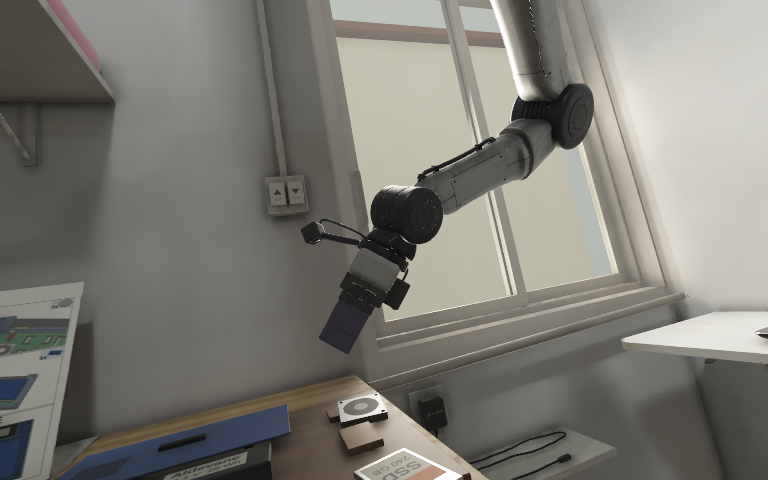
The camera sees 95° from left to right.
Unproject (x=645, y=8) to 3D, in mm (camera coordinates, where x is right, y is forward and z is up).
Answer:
(771, 1030, 683)

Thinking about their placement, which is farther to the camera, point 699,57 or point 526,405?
point 699,57

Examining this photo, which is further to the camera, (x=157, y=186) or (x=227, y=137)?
(x=227, y=137)

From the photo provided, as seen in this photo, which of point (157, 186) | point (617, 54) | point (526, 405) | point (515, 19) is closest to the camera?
point (515, 19)

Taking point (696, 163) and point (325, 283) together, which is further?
point (696, 163)

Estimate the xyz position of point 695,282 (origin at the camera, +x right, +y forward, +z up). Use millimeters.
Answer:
(885, 993, -121)

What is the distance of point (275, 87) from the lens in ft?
2.70

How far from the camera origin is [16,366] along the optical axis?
0.50 m

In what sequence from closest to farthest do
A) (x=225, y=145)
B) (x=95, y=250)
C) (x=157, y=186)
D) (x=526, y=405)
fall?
(x=95, y=250) → (x=157, y=186) → (x=225, y=145) → (x=526, y=405)

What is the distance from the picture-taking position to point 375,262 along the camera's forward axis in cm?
40.1

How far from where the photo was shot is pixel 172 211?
2.320ft

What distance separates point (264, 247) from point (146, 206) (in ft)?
0.78

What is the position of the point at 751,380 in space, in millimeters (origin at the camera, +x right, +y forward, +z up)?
(947, 901, -362)

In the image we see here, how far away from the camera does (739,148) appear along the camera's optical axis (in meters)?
0.87

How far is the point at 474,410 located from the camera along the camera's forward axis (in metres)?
0.81

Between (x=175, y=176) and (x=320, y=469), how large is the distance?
64.5 cm

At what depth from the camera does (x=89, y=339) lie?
2.056 feet

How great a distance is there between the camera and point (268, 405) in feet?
2.01

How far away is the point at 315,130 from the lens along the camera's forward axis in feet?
2.73

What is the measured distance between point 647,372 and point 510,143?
34.77 inches

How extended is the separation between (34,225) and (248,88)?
48.7cm

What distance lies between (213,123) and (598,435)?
1.20 metres

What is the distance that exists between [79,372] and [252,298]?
1.003 feet
